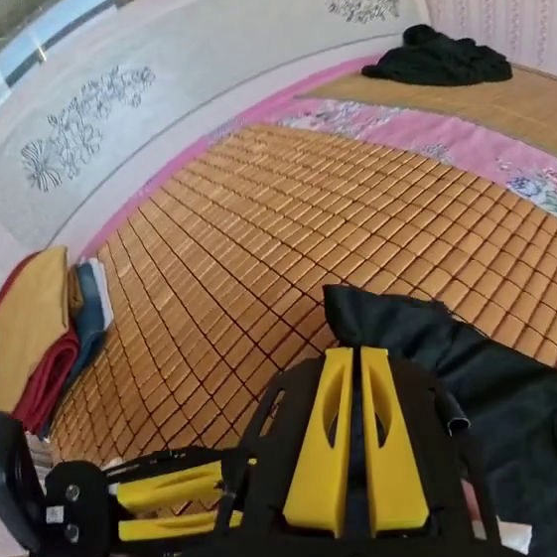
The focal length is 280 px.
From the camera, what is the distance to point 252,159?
0.557 meters

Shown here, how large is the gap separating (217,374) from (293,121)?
59.2 cm

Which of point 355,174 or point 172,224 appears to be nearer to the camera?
point 355,174

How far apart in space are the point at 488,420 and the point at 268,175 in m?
0.476

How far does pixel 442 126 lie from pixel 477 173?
0.555 ft

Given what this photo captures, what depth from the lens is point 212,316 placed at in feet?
1.072

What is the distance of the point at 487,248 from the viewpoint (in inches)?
9.79

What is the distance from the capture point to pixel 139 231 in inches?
22.40

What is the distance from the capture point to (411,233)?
0.965 ft

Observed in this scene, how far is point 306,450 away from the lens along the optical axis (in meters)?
0.065

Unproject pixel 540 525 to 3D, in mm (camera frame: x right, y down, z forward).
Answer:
(173, 165, 77)

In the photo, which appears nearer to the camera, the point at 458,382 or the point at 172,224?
the point at 458,382

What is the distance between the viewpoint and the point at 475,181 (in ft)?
1.037

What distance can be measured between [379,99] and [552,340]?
25.21 inches

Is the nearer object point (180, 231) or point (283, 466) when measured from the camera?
point (283, 466)

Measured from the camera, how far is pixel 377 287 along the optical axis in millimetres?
265

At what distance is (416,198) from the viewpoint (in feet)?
1.089

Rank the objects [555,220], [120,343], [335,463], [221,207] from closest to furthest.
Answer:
[335,463] < [555,220] < [120,343] < [221,207]

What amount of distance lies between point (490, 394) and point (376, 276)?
16.0cm

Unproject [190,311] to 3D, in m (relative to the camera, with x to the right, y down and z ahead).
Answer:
(-0.111, 0.037, 0.349)

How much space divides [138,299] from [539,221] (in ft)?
1.855

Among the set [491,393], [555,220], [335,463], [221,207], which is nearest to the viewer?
[335,463]

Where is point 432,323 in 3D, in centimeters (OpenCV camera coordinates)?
(12.6, 3.3, 20.3)
